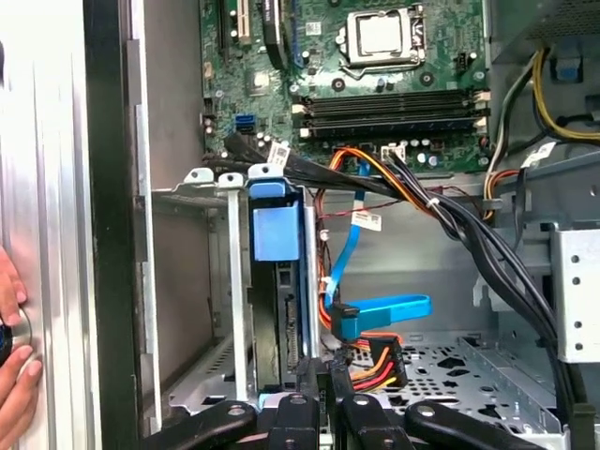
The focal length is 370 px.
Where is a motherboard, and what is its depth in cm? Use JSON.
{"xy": [380, 77], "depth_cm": 31.6}
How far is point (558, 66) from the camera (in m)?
0.314
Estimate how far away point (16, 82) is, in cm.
36.5
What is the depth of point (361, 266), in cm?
33.8
